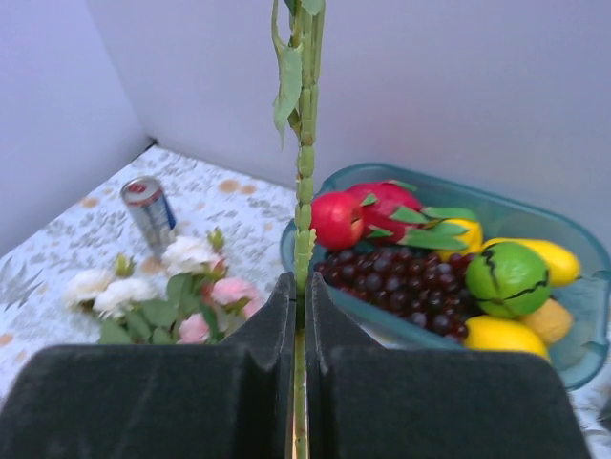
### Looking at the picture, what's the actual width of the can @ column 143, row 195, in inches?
About 1.8 in.

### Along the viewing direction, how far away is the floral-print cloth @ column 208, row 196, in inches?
About 26.7 in.

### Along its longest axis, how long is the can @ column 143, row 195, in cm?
About 10.0 cm.

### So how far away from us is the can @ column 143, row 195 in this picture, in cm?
About 48.1 cm.

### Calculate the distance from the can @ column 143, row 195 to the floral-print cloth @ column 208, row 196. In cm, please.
About 20.1 cm.

